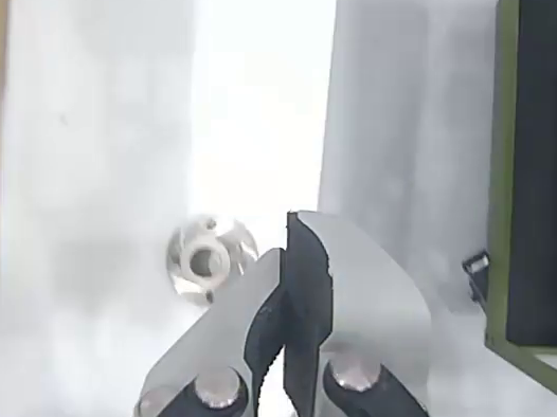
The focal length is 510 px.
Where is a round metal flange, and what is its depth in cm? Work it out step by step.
Pixel: (211, 250)
Opposite edges: (172, 284), (240, 223)
Span in the image = √((240 - 172)² + (284 - 223)²) = 91 px
Real span ≈ 5.4 cm
Distance = focal length · real span / span in the image = 510 · 5.4 / 91 = 30.3 cm
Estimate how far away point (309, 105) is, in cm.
30.2
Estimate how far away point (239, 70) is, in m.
0.303
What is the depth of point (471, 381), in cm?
95.4
